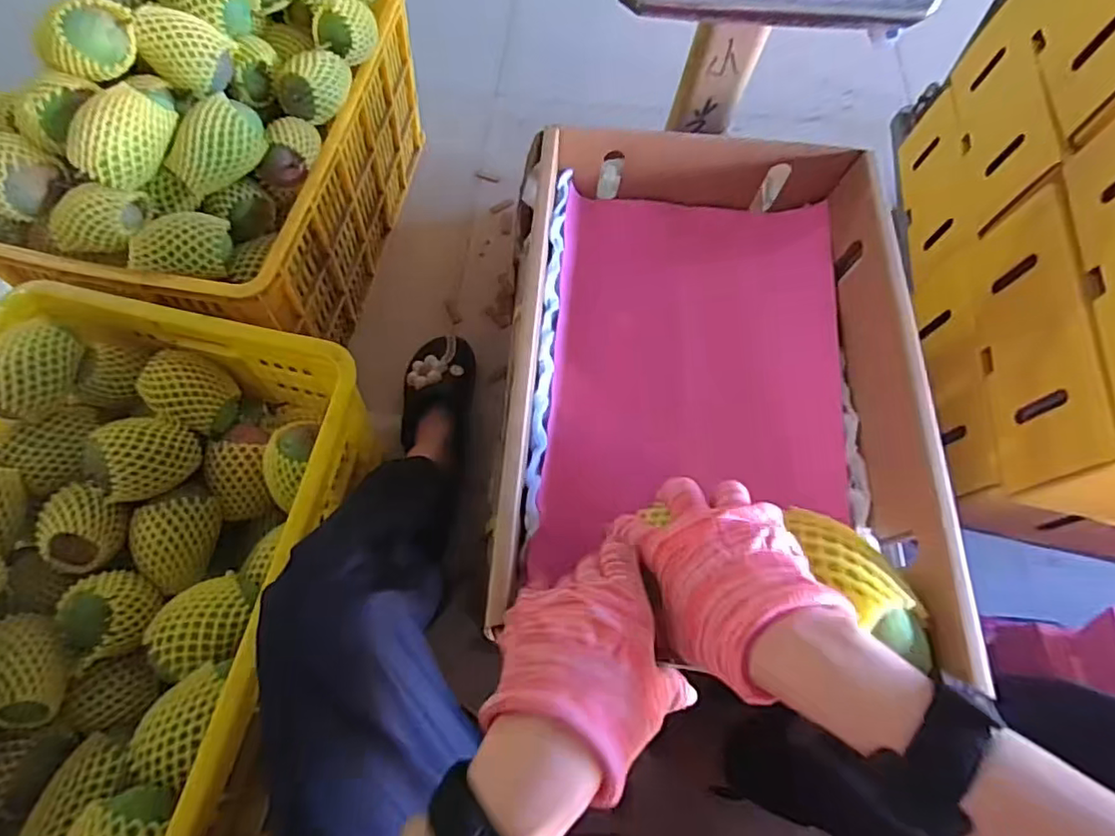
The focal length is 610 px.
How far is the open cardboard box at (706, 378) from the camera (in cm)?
47.9
